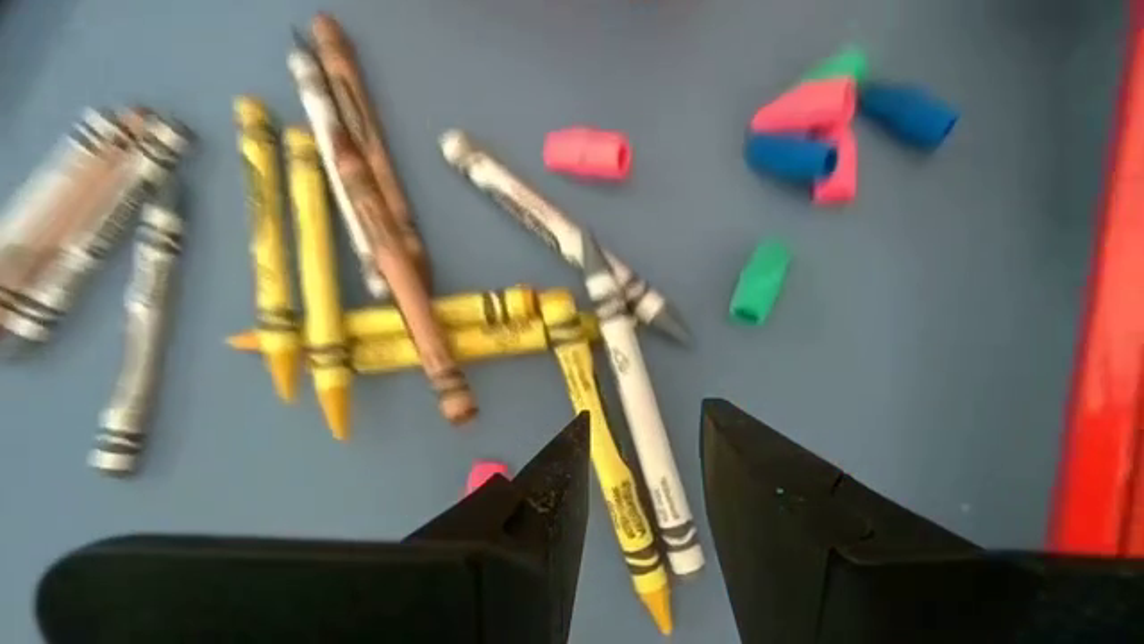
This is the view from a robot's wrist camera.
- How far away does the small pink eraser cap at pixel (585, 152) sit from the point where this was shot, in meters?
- 0.156 meters.
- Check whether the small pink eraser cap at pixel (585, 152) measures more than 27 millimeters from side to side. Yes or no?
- No.
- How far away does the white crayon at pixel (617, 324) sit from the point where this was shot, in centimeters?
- 15.1 centimeters.
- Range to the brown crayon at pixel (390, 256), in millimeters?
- 153 millimeters.
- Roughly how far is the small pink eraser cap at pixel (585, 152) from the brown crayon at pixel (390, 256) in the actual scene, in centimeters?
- 5.9 centimeters.
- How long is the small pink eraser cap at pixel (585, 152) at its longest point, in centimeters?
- 2.4 centimeters.
